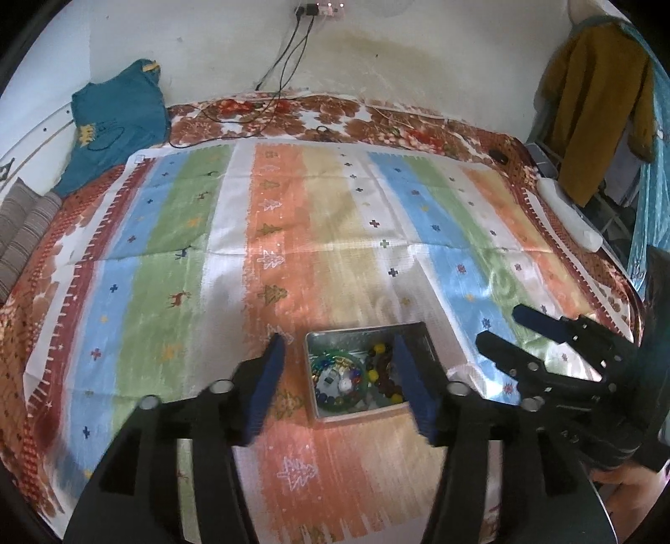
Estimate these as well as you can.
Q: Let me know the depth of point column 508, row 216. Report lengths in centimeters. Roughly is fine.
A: 62 centimeters
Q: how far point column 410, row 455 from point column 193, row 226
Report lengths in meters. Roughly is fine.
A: 0.47 meters
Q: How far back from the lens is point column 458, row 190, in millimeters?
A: 640 millimeters
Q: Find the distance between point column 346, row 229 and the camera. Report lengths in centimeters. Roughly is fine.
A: 44 centimeters
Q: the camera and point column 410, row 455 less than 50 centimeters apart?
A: yes
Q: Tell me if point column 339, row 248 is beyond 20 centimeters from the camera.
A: yes
